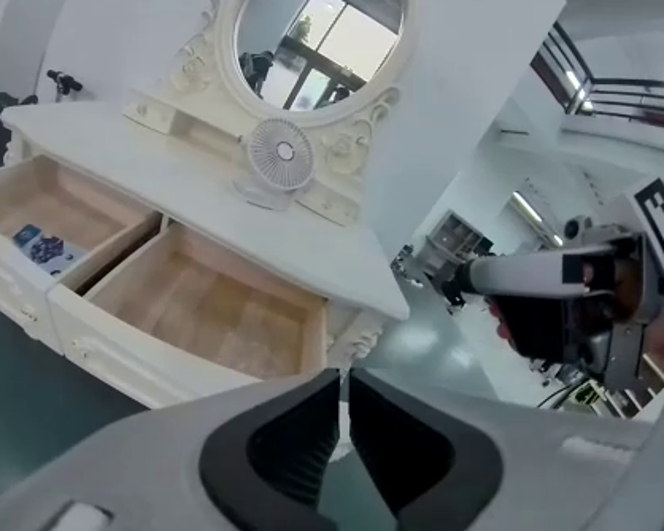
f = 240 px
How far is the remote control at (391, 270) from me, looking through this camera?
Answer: I'd need a view that shows the remote control, and this one doesn't.
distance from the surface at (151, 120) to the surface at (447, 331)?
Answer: Best guess: 285.1 cm.
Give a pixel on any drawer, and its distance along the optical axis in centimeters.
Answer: (191, 301), 37.9 cm
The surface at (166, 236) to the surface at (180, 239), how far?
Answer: Around 6.1 cm, point to point.
